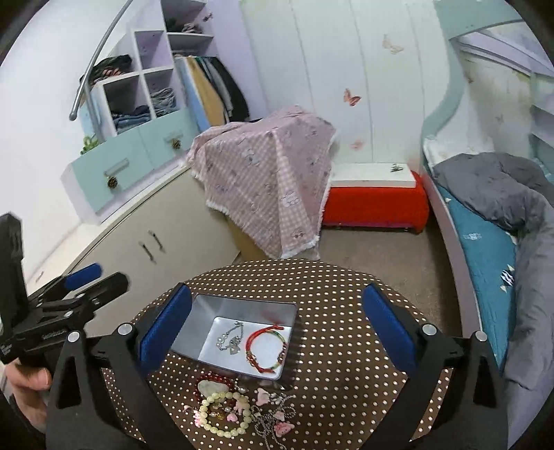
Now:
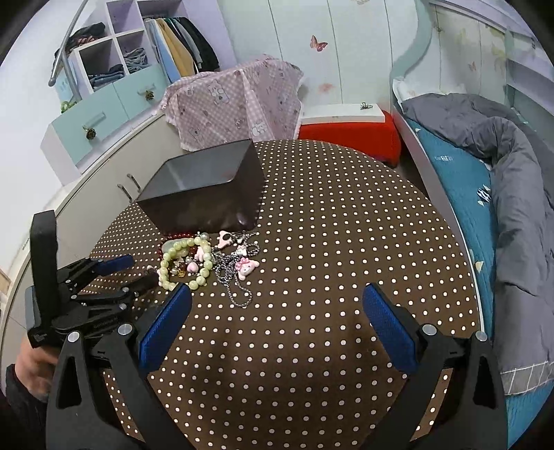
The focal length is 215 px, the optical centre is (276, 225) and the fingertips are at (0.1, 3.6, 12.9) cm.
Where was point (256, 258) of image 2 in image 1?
[292, 421]
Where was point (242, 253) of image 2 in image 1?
[280, 418]
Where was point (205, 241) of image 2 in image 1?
[243, 398]
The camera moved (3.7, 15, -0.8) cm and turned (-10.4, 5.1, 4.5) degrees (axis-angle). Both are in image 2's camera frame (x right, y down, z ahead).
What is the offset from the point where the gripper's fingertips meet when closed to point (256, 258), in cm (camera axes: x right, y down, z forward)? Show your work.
Same point in image 1: (292, 421)
Lens distortion: too large to triangulate
Depth by eye ≈ 21.0 cm
Right of the camera = (x - centre x) · depth / focal length = (256 - 276) · 21.0 / 215 = -2.0 cm
Down from the camera = (y - centre y) · depth / focal length = (258 - 225) · 21.0 / 215 = 3.2 cm
Offset = (right, down, depth) - fingertips = (-2.0, 3.2, 21.0) - (0.1, 3.6, 12.9) = (-2.1, -0.4, 8.1) cm
Between the fingers? no
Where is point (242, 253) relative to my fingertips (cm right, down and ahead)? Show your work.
Same point in image 1: (280, 418)
Lens distortion: too large to triangulate
Depth by eye ≈ 20.6 cm
Right of the camera = (x - centre x) · depth / focal length = (242 - 276) · 20.6 / 215 = -3.3 cm
Down from the camera = (y - centre y) · depth / focal length = (253 - 225) · 20.6 / 215 = 2.7 cm
Offset = (right, down, depth) - fingertips = (-3.3, 2.7, 20.6) - (0.1, 3.6, 12.9) = (-3.4, -0.9, 7.7) cm
Between the fingers? no
